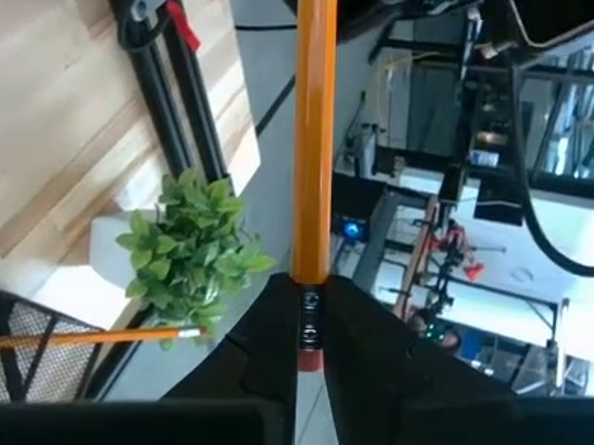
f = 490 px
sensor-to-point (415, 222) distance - 385.0 cm.
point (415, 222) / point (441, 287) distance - 53.0 cm.
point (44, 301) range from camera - 41.9 cm.
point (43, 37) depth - 36.1 cm.
